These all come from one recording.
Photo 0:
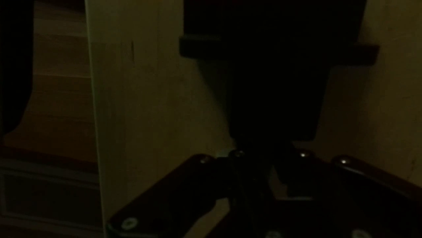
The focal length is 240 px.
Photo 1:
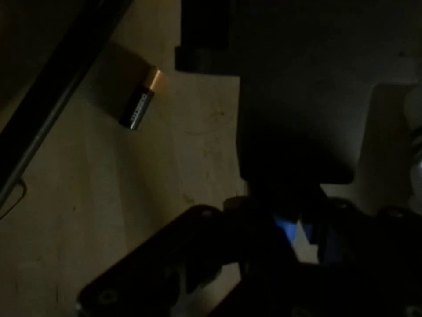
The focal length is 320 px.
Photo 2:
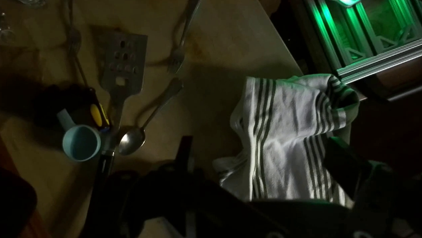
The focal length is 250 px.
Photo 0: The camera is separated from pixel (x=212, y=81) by 16 centimetres.
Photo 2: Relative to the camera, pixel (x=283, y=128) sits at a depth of 45 centimetres.
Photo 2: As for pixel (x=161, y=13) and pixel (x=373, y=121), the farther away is pixel (x=373, y=121).
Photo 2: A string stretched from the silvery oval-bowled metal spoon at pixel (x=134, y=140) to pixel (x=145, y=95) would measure 10 centimetres.
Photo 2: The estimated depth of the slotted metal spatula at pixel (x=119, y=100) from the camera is 52 centimetres.
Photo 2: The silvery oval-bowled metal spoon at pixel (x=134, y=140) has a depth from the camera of 51 centimetres.
